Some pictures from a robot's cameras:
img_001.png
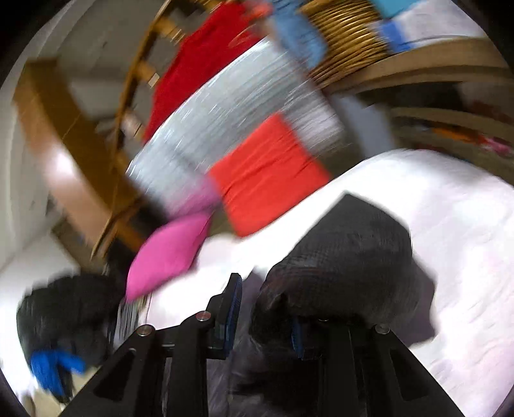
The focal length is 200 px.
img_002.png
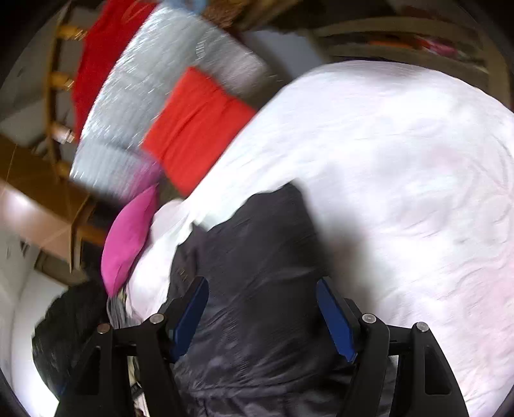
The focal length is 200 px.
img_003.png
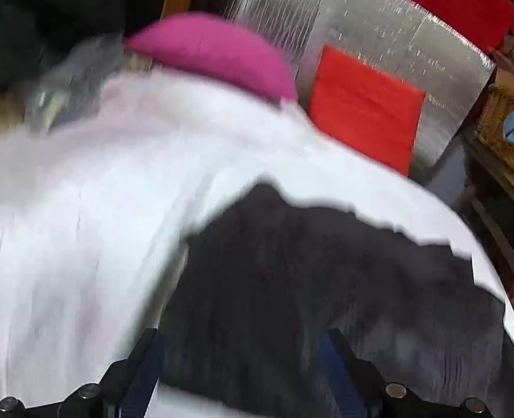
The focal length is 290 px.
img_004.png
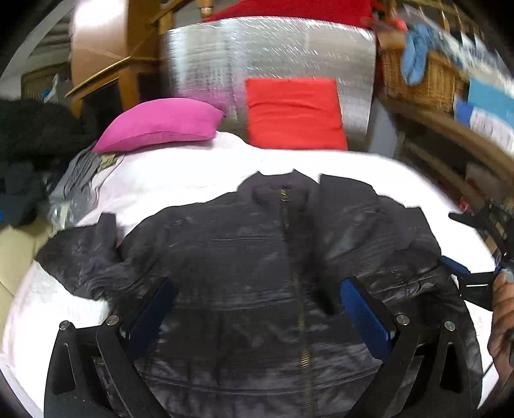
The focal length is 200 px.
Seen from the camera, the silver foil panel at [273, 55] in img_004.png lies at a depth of 25.0 inches.
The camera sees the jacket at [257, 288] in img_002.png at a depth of 7.7 inches.
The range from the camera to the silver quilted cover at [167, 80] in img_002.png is 21.8 inches.
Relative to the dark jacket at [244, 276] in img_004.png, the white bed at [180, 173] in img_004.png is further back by 9.2 inches.
